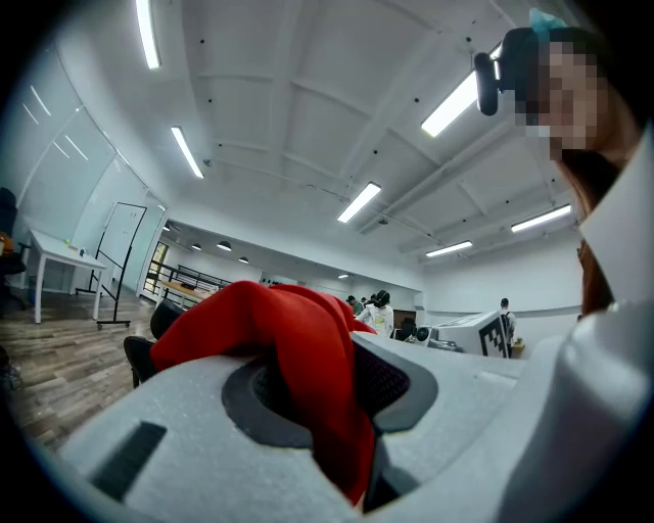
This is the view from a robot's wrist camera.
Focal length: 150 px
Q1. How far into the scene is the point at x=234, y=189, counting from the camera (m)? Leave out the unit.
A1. 3.769

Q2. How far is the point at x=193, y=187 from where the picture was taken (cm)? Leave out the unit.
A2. 337.1

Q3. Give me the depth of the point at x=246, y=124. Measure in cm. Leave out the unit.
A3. 215.1

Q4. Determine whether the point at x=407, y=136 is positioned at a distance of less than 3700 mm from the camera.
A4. yep

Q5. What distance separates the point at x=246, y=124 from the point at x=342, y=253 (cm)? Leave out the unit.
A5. 388.9

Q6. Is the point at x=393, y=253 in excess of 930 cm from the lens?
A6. nope

